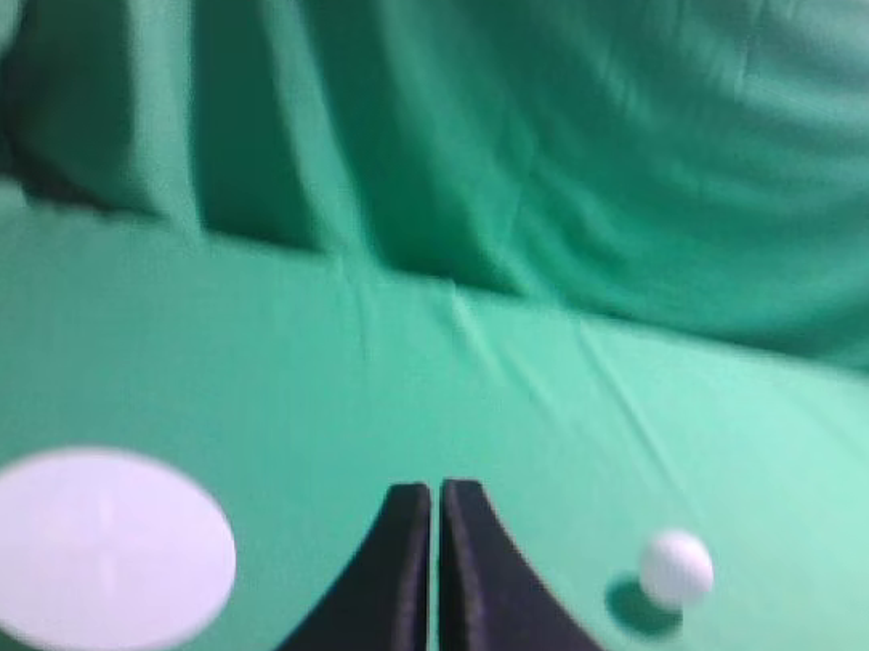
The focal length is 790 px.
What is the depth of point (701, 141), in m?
0.72
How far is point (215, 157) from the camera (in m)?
0.70
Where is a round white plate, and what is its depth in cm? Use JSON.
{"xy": [97, 553], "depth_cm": 34.7}
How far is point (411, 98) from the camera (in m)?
0.69
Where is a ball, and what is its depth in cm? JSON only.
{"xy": [677, 573], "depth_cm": 41.9}
